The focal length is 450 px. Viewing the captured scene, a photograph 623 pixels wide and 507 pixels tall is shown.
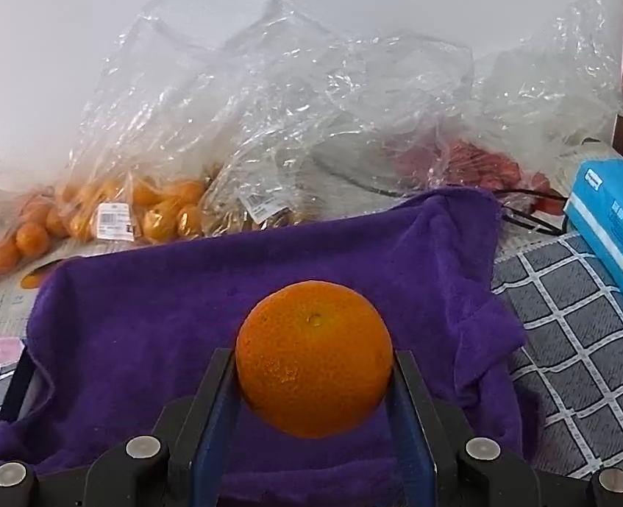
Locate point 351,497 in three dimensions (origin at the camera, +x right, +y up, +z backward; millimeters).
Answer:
(20, -126, -209)

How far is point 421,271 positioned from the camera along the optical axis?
329mm

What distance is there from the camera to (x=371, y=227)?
356 mm

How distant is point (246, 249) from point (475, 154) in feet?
0.766

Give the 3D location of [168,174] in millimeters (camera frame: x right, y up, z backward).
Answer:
(-142, 78, -428)

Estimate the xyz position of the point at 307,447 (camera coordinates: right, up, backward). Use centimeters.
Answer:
(-0.2, -11.3, -24.8)

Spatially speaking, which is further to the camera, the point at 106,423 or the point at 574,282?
the point at 574,282

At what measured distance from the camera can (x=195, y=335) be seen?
0.327 meters

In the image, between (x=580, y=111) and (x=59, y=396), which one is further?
(x=580, y=111)

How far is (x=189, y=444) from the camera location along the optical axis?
0.252 feet

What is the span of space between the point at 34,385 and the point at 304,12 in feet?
1.366

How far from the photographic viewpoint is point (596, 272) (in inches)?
11.60

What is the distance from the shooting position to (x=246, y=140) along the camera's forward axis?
38.9cm

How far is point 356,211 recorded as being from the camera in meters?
0.391

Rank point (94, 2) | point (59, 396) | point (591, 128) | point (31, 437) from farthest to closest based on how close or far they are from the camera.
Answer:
point (591, 128)
point (94, 2)
point (59, 396)
point (31, 437)

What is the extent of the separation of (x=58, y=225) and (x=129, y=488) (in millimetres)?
475

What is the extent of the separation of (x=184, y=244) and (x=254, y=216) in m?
0.068

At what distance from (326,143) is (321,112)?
2.5 cm

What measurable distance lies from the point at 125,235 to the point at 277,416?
0.367 meters

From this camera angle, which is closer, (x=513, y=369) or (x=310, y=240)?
(x=513, y=369)

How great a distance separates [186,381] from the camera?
295 mm

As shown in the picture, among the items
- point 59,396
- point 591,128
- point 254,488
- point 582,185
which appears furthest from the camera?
point 591,128

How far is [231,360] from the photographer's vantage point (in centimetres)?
11.1
